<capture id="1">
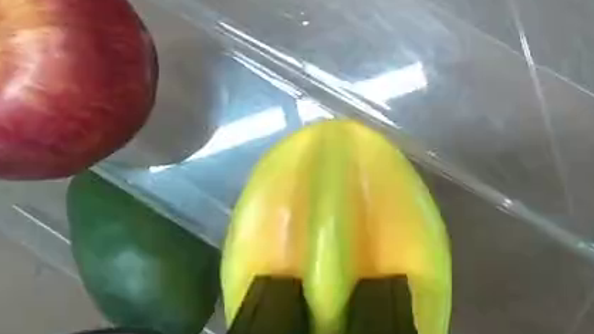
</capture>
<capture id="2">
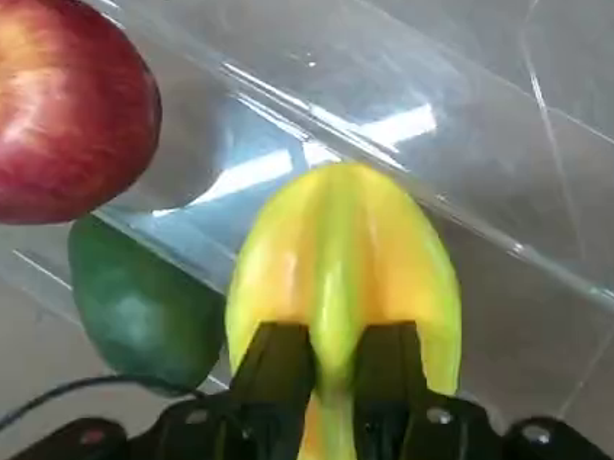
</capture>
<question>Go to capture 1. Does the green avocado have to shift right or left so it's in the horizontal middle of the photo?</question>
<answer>right</answer>
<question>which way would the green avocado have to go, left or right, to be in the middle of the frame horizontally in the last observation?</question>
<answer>right</answer>
